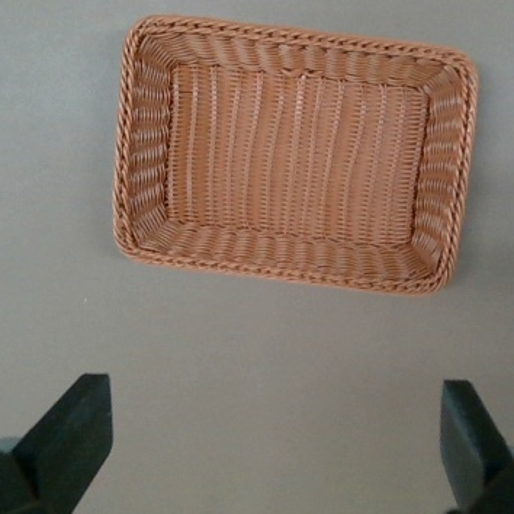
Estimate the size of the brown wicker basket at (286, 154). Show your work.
Real span ≈ 34.1 cm
Edge pixels: (118, 133), (466, 175)
Span in pixels = √((466 − 118)² + (175 − 133)²) = 351 px
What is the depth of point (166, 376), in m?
0.64
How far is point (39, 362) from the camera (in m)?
0.64
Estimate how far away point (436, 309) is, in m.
0.62
